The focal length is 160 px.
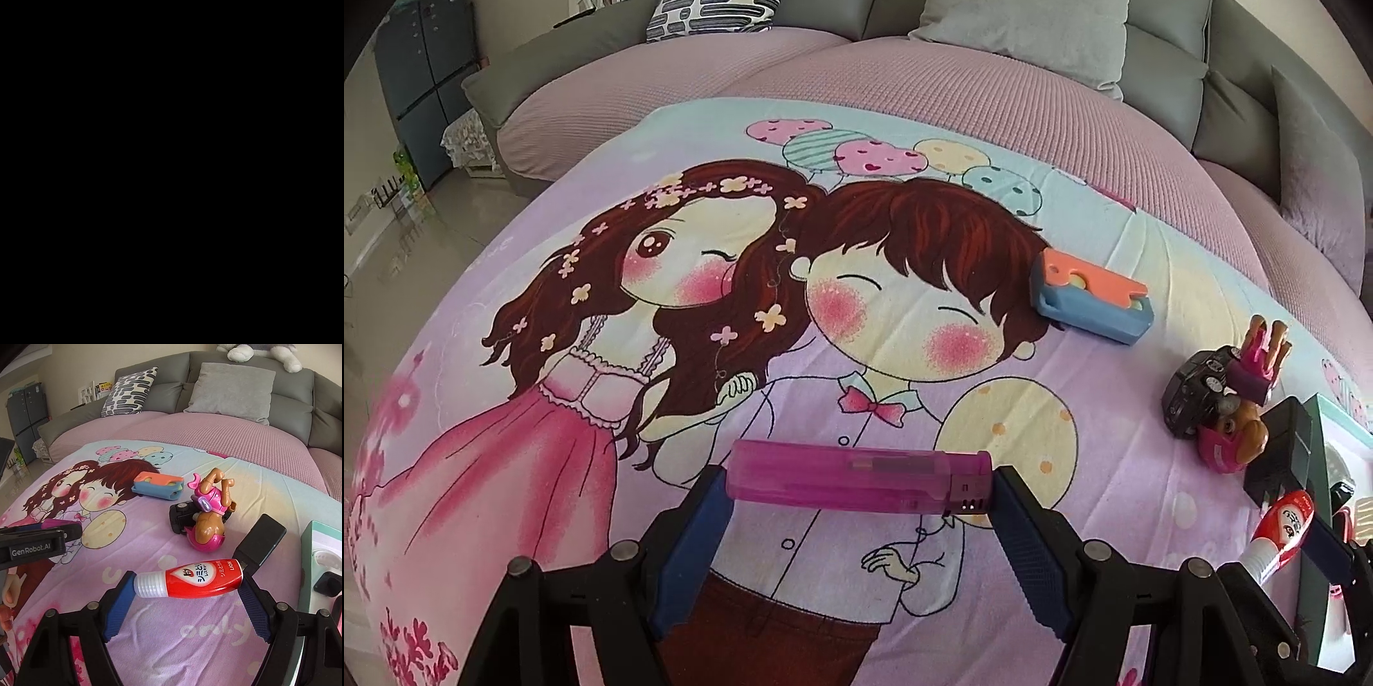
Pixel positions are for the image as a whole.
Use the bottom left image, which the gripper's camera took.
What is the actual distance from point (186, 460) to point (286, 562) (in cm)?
23.9

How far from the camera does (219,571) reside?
3.84 inches

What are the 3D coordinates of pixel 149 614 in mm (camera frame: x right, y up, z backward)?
(-20, -85, -120)

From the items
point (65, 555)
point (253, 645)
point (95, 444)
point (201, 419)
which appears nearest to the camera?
point (253, 645)

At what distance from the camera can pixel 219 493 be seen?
5.64 inches

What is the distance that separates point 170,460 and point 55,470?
1.067 ft

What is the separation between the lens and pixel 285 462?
30.8 cm

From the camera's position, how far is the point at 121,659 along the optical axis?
89 millimetres

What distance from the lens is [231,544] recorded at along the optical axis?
0.16m

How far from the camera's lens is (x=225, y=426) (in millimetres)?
462

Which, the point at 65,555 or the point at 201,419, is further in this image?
the point at 201,419

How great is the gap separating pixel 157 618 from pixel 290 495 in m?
0.25

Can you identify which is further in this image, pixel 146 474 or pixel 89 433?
pixel 89 433

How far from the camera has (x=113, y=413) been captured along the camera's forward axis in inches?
35.28

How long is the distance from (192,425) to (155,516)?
0.42 m

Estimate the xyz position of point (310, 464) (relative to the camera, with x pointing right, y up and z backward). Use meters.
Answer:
(0.401, 0.165, -0.326)

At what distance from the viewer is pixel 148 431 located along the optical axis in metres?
0.50

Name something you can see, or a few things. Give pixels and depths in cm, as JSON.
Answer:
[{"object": "red bottle", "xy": [191, 579], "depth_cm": 9.6}, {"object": "black charger", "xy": [260, 540], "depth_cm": 12.0}]
